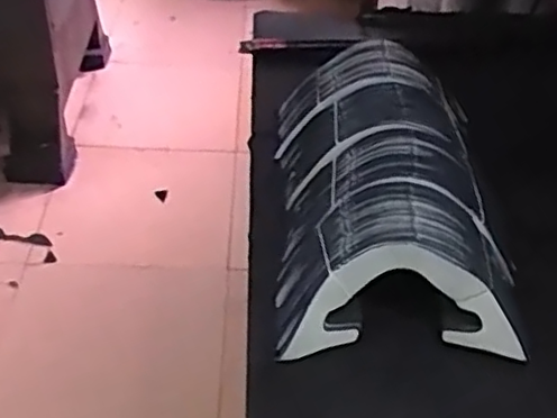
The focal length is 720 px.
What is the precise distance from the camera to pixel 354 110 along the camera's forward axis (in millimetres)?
899

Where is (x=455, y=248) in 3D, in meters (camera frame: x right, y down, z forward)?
(0.172, 0.039, 0.699)

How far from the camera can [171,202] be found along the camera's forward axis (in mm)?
2034

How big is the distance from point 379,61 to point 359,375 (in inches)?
16.81

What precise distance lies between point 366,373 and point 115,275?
4.229 ft

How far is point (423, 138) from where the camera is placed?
0.832 meters

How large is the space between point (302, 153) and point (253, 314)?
240 millimetres

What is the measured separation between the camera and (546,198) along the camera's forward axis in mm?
917

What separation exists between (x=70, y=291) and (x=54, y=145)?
1.646ft

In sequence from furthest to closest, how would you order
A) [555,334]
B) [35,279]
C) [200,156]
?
[200,156] → [35,279] → [555,334]

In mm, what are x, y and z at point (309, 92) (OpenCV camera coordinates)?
(43, -161, 1005)

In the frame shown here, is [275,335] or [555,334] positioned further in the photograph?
[555,334]

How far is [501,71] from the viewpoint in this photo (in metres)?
1.219

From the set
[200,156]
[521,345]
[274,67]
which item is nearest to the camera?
[521,345]

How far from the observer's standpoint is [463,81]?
121.5 cm

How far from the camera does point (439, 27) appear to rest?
129.4 cm

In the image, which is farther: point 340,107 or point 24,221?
point 24,221

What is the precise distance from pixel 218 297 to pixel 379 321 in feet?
3.776

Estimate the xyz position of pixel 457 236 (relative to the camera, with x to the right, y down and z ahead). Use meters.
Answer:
(0.178, 0.027, 0.714)

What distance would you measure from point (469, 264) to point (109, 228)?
1.451 metres

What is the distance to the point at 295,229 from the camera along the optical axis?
83.8 cm

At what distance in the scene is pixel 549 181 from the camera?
3.024 ft
